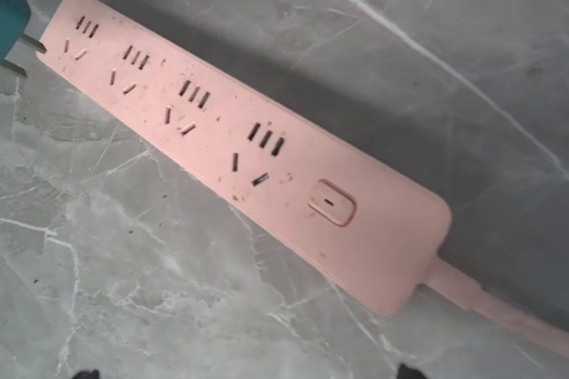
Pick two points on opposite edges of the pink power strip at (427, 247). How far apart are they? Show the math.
Actual size ≈ 3.9 cm
Edges: (389, 315), (450, 209)
Apparent size = √((450 - 389)² + (315 - 209)²) = 122 px
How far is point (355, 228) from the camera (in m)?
0.153
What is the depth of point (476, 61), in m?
0.178
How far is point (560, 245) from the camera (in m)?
0.153
